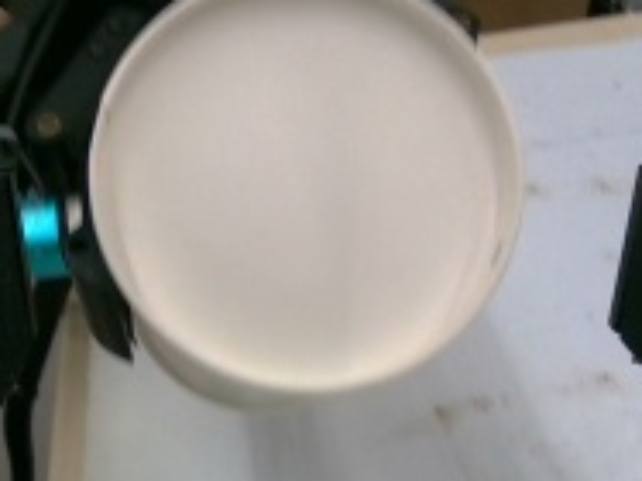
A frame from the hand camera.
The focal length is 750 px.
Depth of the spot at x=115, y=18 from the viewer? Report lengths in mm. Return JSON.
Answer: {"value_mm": 185}
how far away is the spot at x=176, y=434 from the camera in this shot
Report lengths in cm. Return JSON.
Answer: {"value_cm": 29.6}
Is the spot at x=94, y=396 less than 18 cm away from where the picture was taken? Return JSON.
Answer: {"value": false}
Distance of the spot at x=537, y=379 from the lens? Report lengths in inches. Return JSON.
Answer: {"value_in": 12.3}
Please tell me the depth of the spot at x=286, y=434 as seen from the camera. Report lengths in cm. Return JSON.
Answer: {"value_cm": 29.4}
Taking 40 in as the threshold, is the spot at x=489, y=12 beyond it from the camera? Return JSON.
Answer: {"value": true}
